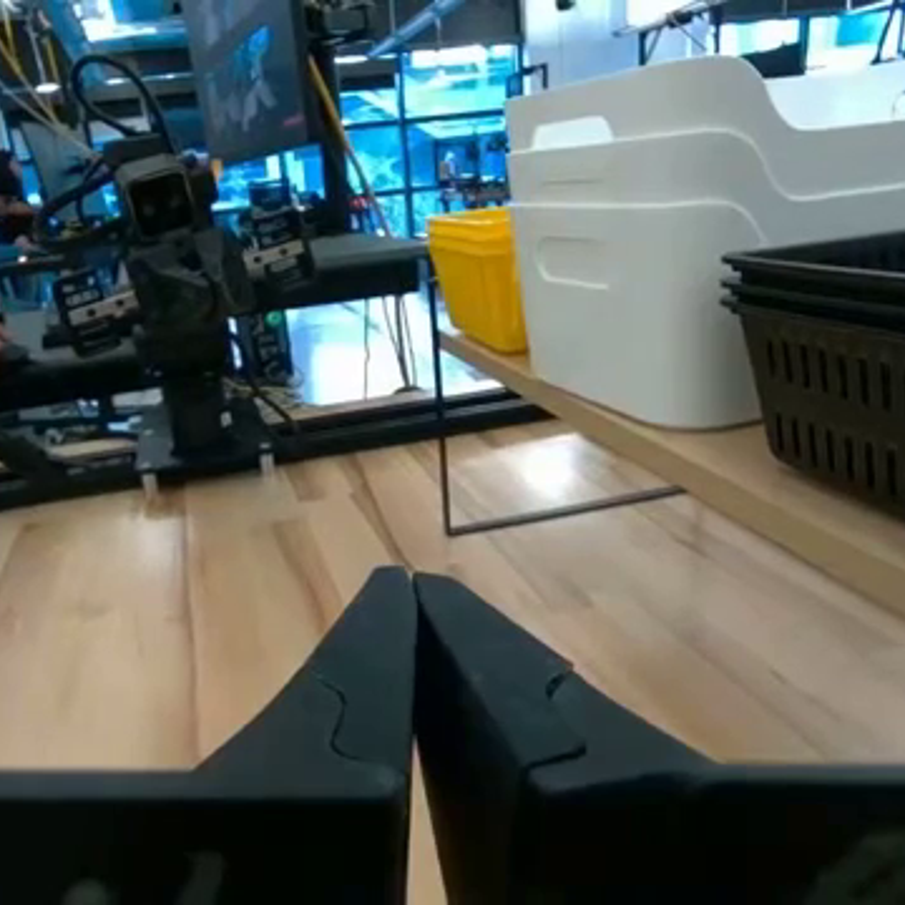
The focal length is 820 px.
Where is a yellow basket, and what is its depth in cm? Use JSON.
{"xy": [471, 237], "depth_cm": 44.8}
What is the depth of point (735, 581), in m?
0.478
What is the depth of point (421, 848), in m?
0.313
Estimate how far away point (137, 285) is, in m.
0.568
